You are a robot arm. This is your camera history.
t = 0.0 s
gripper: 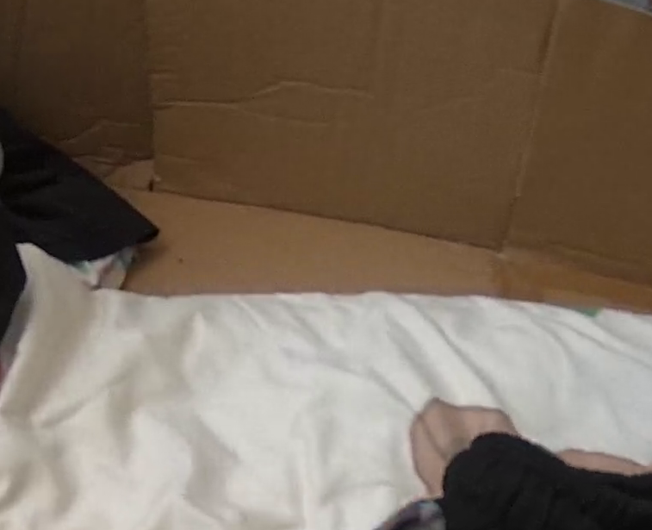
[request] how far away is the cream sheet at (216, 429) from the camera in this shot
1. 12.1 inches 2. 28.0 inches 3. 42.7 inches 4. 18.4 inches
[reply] 1
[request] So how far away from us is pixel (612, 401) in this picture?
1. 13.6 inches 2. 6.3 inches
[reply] 1
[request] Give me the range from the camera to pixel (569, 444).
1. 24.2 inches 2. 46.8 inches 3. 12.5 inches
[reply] 3
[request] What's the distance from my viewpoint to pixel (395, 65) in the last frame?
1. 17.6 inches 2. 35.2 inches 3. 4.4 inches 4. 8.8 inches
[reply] 1
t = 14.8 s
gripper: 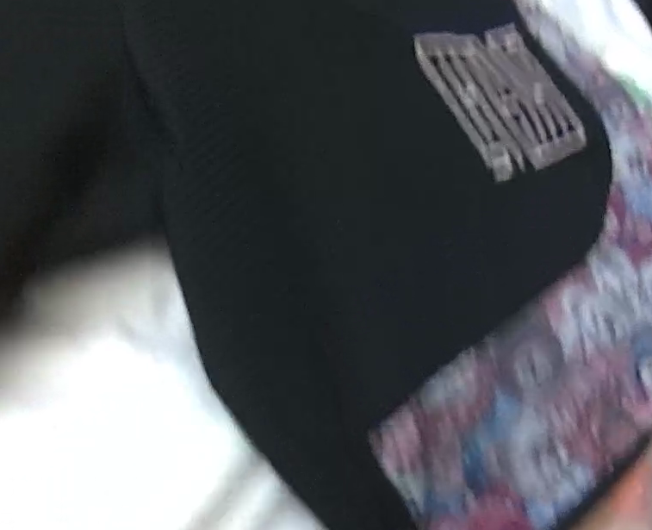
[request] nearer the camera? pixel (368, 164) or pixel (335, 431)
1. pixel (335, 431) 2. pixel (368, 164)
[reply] 1
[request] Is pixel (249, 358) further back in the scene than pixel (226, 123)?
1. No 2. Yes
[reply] 1
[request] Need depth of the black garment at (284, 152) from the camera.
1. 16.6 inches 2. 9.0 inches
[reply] 2
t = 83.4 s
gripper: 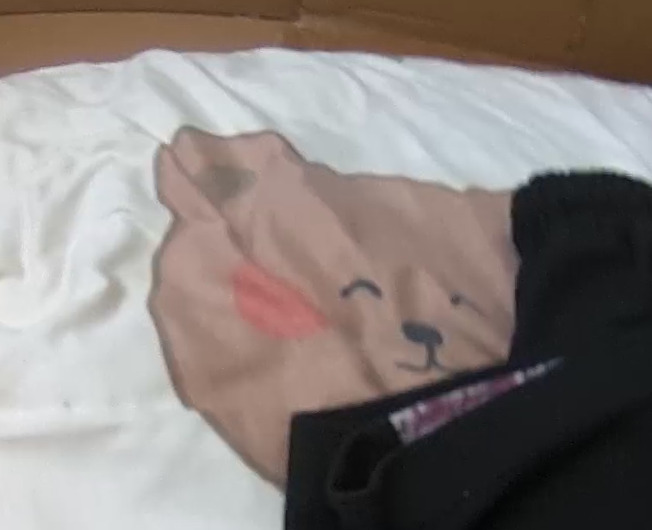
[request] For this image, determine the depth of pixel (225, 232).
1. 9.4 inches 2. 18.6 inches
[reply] 1
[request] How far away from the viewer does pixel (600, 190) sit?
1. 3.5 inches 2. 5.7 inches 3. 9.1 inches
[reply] 3
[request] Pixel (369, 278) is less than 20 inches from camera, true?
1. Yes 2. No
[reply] 1
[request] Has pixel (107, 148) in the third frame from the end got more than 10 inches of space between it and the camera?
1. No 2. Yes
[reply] 2
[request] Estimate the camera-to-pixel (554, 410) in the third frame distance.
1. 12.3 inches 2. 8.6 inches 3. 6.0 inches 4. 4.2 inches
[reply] 3
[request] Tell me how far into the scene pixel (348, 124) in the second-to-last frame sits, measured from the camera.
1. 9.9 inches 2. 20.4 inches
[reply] 1
